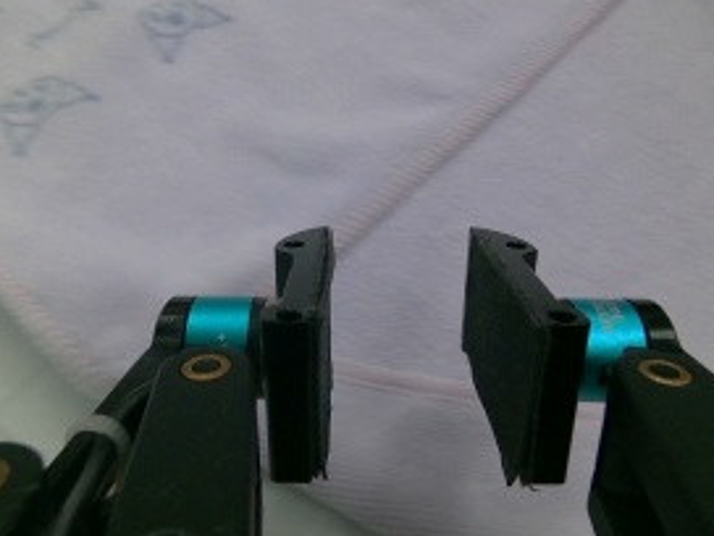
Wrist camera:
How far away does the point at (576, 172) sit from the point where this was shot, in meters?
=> About 0.175 m from the camera.
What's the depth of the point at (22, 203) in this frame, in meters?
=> 0.158 m or so.
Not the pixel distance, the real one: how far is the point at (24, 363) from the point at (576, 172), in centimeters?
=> 16.1 cm
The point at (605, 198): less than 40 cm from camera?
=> Yes.
